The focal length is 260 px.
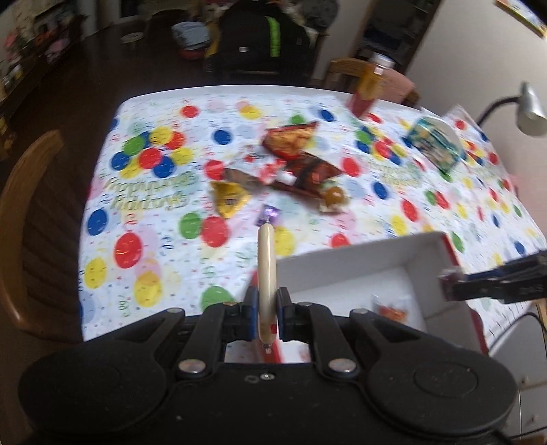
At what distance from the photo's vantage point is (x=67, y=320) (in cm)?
37.0

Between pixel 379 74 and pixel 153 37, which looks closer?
pixel 379 74

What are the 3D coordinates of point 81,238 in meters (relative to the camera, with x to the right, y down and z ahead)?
(-0.273, 0.009, 0.299)

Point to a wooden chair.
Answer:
[20, 219]

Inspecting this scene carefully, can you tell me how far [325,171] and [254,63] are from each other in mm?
1719

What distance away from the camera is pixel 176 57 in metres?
1.979

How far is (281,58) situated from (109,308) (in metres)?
2.023

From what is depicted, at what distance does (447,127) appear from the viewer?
0.501 meters

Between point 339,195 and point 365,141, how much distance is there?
0.233m

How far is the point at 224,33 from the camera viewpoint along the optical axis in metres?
1.380

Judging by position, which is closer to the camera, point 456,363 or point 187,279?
point 456,363

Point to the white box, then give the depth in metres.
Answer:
(345, 263), 0.290 metres

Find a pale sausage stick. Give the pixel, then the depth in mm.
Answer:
(266, 274), 158 mm

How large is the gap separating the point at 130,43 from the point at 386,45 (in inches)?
131.00

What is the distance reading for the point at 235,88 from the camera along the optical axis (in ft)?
1.793

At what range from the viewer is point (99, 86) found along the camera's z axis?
63.02 inches

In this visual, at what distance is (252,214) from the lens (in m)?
0.373

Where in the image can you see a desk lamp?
(527, 109)

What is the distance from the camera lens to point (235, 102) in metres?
0.514

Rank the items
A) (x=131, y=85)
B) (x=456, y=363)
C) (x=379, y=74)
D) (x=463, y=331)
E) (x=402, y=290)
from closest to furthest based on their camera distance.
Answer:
(x=456, y=363), (x=463, y=331), (x=402, y=290), (x=379, y=74), (x=131, y=85)

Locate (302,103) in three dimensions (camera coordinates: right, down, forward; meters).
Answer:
(0.081, -0.314, 0.562)
